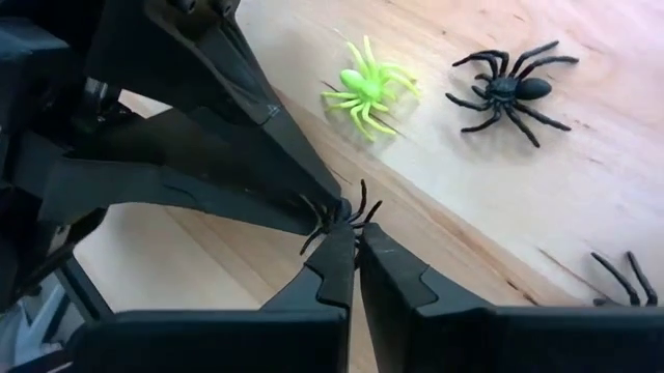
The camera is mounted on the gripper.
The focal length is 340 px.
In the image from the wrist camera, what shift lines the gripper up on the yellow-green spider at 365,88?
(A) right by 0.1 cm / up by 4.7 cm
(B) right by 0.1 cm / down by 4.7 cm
(A) right by 0.1 cm / up by 4.7 cm
